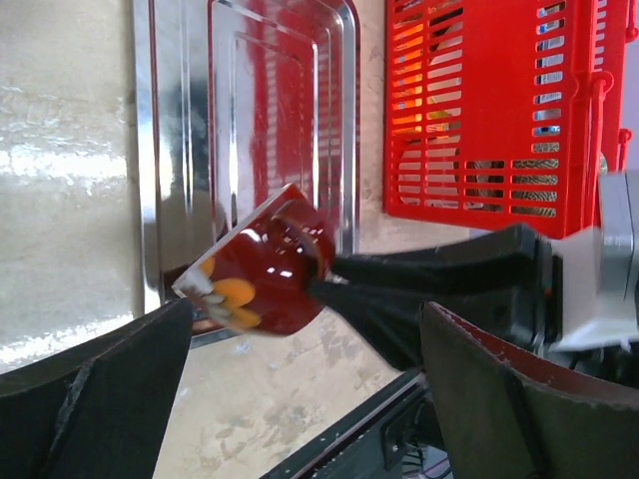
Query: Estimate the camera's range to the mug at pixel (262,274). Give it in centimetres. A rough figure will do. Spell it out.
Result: twenty-two centimetres
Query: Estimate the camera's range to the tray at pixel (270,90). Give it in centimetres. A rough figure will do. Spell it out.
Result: thirty-six centimetres
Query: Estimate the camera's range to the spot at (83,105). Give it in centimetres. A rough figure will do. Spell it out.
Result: twenty-five centimetres
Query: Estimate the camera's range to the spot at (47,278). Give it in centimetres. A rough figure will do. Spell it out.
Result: twenty-four centimetres
